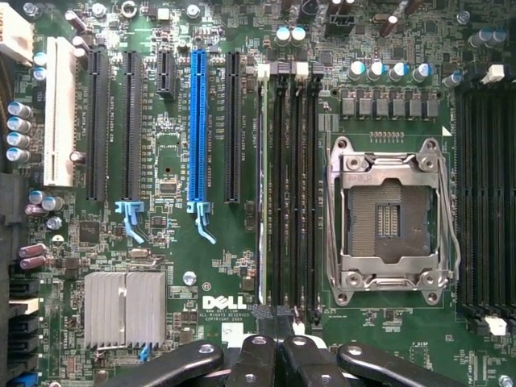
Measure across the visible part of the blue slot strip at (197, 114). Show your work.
Real size ~ 9.1 cm
Edge pixels: (196, 202), (198, 50)
Size in pixels = sqrt((198 - 196)**2 + (202 - 50)**2) = 152 px
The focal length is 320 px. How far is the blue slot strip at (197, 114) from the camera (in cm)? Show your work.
Depth = focal length * real size / size in pixels = 320 * 9.1 / 152 = 19.2 cm
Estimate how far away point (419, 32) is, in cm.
20.2
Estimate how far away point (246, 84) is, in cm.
19.9
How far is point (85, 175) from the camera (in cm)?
18.8
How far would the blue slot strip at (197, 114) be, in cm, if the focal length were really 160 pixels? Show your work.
Depth = focal length * real size / size in pixels = 160 * 9.1 / 152 = 9.6 cm
